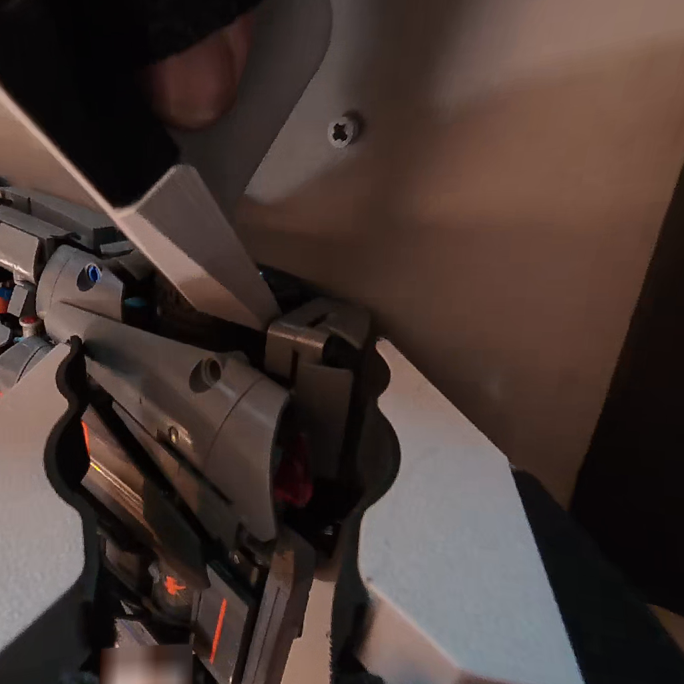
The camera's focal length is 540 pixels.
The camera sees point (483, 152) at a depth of 6 inches.
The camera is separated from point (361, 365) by 5 inches.
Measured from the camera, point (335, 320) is 6 inches away.
